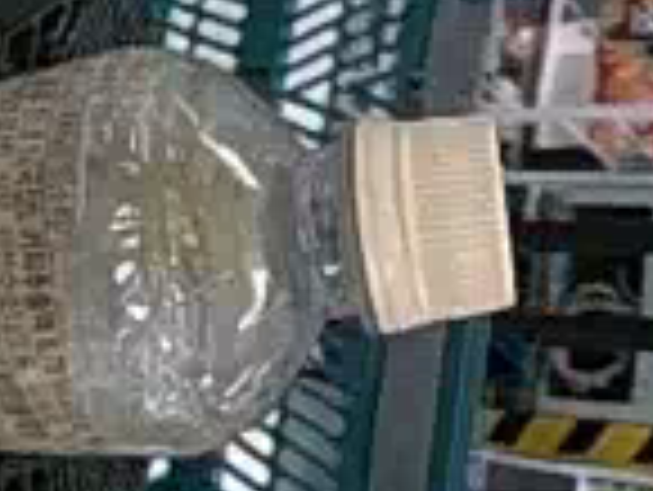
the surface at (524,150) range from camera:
1.9m
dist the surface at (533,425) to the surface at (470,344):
2.0m
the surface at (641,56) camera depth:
1.4m
